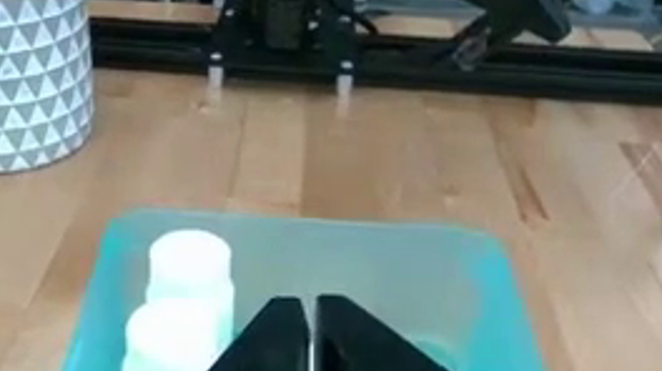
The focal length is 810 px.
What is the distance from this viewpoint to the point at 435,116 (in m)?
0.676

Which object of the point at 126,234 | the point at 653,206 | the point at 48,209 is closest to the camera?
the point at 126,234

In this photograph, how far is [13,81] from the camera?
0.502m

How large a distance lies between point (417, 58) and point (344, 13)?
7.5cm

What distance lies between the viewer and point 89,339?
328 millimetres

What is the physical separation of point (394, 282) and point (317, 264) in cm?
4.0

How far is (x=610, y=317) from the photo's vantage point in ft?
1.559

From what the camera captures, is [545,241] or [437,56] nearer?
[545,241]

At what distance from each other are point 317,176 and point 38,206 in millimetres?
192

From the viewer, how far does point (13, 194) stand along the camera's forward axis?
1.687 feet

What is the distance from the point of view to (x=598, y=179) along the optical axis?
0.608 m

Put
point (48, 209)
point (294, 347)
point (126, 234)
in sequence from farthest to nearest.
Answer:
point (48, 209) → point (126, 234) → point (294, 347)

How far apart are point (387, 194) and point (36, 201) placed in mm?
235

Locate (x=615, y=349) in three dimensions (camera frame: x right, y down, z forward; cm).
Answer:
(14.7, 8.7, 45.0)

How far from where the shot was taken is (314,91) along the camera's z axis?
69.5cm

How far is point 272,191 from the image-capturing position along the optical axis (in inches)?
21.70

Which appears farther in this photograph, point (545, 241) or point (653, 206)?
point (653, 206)

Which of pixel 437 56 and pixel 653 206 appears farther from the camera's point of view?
pixel 437 56

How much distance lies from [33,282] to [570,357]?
0.293 meters

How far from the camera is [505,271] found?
382 mm

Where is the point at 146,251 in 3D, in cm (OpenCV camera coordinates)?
(-8.8, 3.2, 37.6)

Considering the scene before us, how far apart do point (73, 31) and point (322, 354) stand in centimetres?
48.6

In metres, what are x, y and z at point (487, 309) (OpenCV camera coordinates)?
(0.072, 0.059, 0.397)
